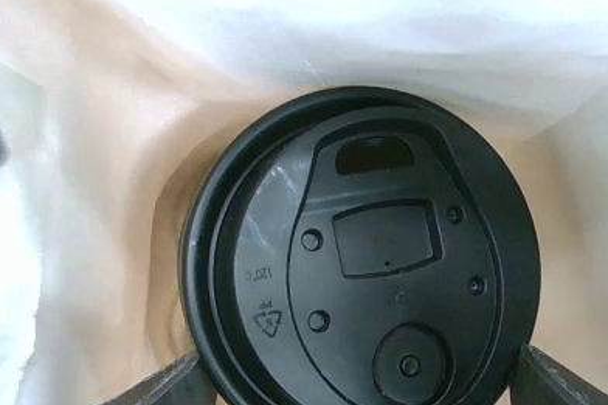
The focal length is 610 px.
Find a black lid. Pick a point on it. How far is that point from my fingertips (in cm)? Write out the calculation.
Where the fingertips would meet: pixel (361, 362), depth ≈ 14.9 cm
Black lid: pixel (362, 249), depth ≈ 13.4 cm
Forward = object depth - fingertip depth = 13.4 - 14.9 = -1.5 cm
Right of the fingertips ≈ 0.0 cm
Down from the fingertips ≈ -2.7 cm
Total distance = √(forward² + right² + down²) = √((-1.5)² + 0.0² + (-2.7)²) = 3.1 cm
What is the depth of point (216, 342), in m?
0.129
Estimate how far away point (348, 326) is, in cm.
13.2
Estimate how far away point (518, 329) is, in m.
0.141
